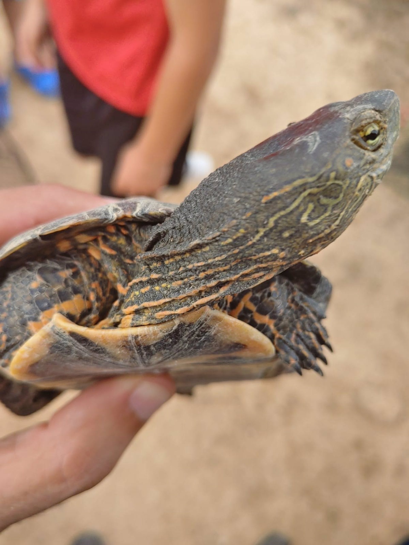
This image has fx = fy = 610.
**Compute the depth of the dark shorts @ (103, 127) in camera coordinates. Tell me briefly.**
91 centimetres, roughly.

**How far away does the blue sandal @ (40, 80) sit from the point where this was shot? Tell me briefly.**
129 centimetres or so.

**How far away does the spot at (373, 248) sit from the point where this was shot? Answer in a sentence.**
Its depth is about 114 centimetres.

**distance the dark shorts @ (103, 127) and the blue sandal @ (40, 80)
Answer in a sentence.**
They're about 47 centimetres apart.

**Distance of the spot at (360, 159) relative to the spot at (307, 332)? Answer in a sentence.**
That's roughly 18 centimetres.

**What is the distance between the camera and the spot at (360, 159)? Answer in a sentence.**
I'd say 45 centimetres.

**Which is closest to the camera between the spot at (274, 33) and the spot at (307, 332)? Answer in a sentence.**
The spot at (307, 332) is closest.

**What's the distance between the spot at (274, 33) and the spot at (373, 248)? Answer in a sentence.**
The distance is about 64 centimetres.

